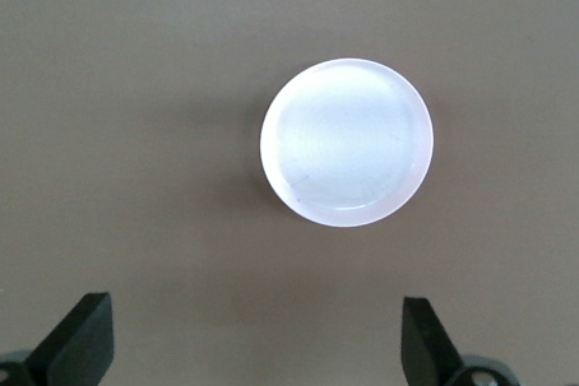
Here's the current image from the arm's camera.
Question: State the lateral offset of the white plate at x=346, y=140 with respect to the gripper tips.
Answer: right: 7.2 cm

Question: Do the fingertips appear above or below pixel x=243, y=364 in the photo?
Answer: above

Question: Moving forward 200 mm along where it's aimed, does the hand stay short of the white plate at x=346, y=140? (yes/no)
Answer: yes

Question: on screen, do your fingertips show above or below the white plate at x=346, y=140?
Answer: below

